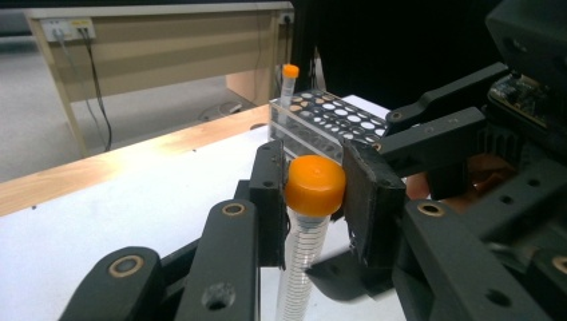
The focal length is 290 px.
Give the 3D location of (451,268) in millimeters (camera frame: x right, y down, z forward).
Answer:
(30, 19, 51)

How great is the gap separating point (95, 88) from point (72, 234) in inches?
49.79

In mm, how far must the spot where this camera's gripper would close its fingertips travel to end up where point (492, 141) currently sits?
79

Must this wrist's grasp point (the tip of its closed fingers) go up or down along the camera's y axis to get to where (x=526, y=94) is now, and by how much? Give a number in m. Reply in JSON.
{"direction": "up", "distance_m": 0.027}

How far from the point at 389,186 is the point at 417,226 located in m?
0.01

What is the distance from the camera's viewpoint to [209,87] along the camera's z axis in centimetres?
246.1

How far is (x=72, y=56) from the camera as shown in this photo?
1228mm

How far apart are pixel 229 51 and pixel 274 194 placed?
171.5 centimetres

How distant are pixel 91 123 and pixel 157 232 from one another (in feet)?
5.03

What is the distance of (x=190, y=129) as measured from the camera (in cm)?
53.2

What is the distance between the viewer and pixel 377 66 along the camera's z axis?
1264 millimetres

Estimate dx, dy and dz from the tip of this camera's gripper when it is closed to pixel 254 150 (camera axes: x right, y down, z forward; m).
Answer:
(-0.054, -0.018, 0.342)

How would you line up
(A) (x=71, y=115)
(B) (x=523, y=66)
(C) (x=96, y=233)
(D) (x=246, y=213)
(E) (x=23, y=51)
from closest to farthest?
(D) (x=246, y=213) → (B) (x=523, y=66) → (C) (x=96, y=233) → (A) (x=71, y=115) → (E) (x=23, y=51)

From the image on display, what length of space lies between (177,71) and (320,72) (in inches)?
32.25

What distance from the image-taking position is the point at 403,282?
0.235ft

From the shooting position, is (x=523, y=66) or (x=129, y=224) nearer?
(x=523, y=66)

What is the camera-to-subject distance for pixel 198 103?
2.19m

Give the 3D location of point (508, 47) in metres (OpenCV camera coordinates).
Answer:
(0.083, -0.042, 0.106)

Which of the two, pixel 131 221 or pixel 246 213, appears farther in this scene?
pixel 131 221

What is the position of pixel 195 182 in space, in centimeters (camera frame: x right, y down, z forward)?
(-11.5, 2.9, 38.2)

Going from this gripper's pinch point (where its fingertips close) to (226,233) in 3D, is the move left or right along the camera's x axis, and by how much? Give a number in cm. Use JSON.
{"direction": "left", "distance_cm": 2.2}

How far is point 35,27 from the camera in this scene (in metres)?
1.14

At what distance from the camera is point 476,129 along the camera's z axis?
0.395 feet

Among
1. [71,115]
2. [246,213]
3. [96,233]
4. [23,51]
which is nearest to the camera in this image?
[246,213]

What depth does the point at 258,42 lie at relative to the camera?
5.637 ft

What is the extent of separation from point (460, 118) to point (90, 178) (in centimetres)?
44.8

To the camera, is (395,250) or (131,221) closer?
(395,250)
